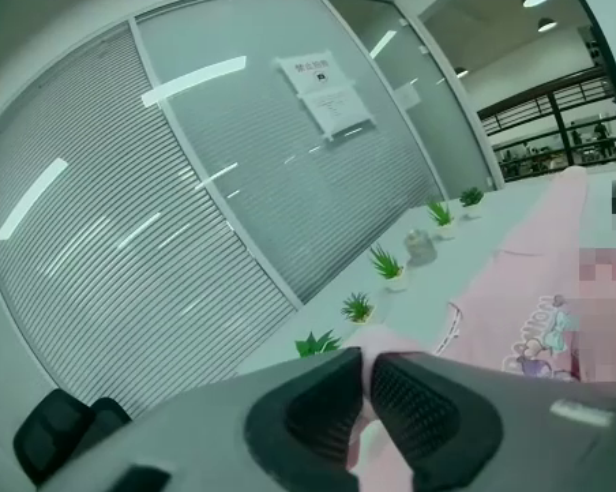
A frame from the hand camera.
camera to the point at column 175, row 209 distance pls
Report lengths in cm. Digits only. 70.8
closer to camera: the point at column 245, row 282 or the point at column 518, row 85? point at column 245, row 282
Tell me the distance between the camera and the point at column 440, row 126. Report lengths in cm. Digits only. 134.1
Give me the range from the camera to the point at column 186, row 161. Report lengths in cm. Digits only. 71.6
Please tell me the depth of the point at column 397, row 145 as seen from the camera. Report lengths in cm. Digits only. 101.1
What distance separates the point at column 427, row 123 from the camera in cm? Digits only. 133.2
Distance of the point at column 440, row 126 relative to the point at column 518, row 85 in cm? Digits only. 392.8
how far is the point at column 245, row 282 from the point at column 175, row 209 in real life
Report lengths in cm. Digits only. 36.7
